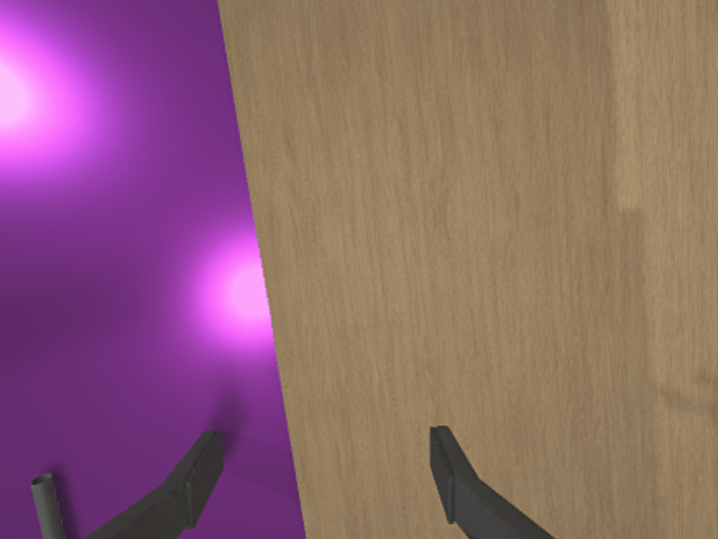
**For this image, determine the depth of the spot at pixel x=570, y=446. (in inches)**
34.3 in.

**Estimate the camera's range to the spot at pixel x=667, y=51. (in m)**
0.756 m.

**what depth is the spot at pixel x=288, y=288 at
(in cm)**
80.4 cm.

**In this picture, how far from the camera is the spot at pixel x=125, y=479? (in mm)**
149 mm.

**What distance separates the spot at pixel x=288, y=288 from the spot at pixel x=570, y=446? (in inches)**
26.1 in.

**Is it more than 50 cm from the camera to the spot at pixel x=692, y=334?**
Yes.

